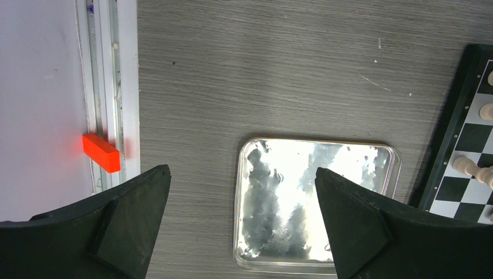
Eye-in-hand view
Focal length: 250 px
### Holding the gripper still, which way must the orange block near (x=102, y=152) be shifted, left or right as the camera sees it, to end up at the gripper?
right

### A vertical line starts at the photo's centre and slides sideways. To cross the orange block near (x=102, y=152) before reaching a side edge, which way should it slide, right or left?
left

